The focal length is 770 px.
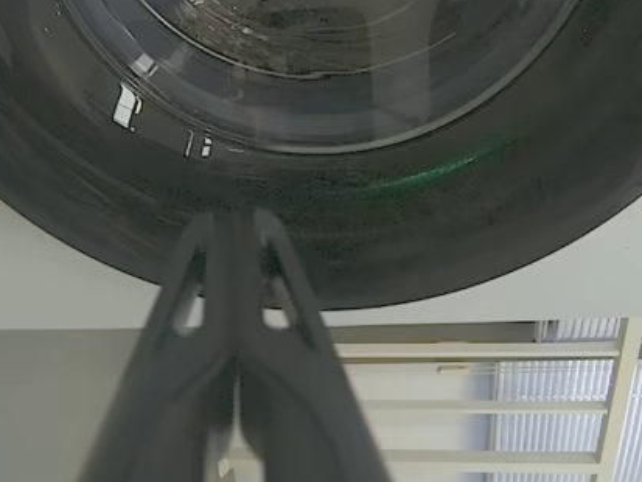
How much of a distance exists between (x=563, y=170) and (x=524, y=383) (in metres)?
1.222

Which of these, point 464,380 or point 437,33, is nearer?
point 437,33

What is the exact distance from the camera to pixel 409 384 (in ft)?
5.123

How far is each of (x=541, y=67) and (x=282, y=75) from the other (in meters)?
0.136

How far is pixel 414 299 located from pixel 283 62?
150 millimetres

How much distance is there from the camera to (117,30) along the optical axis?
0.393m

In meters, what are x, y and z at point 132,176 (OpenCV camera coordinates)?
(-0.102, -0.034, 0.406)

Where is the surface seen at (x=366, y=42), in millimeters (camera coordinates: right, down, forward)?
(24, -106, 404)

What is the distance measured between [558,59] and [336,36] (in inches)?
4.48

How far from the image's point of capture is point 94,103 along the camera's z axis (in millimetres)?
389

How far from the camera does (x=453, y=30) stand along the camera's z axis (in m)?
0.395

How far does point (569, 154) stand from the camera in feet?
1.296

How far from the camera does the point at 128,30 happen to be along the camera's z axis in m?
0.396

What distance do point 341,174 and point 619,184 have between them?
0.140m

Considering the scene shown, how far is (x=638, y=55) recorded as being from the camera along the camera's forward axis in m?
0.363

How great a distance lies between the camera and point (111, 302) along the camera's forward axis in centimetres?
50.0

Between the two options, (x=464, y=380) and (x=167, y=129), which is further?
(x=464, y=380)

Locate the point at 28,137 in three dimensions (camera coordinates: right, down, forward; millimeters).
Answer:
(-153, -52, 385)

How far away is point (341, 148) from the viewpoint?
1.378 ft

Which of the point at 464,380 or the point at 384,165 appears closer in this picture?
the point at 384,165

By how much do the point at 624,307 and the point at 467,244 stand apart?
0.443 feet
